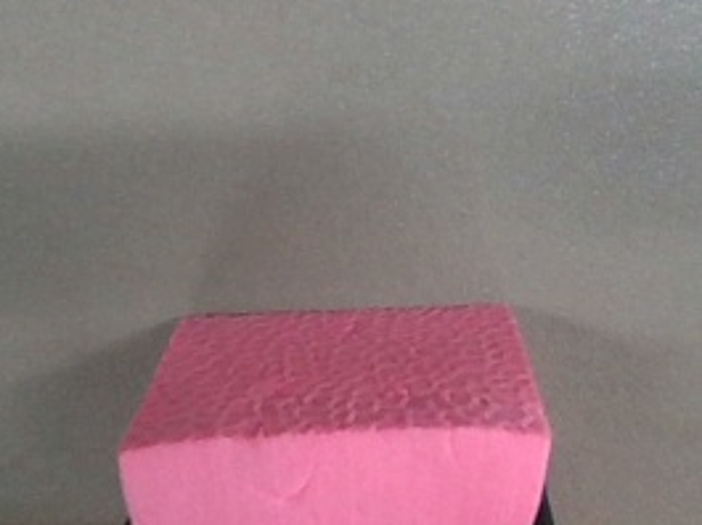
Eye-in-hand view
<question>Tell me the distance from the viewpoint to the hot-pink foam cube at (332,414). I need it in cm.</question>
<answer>Approx. 13.8 cm</answer>
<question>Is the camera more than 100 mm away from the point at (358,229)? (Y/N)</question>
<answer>Y</answer>
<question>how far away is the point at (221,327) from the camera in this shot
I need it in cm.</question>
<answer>Approx. 17.8 cm</answer>
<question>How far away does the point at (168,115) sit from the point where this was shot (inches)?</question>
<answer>Approx. 7.2 in</answer>
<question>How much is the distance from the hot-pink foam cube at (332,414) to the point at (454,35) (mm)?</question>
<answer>Approx. 75 mm</answer>
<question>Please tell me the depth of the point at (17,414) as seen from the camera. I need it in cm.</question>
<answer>Approx. 19.7 cm</answer>
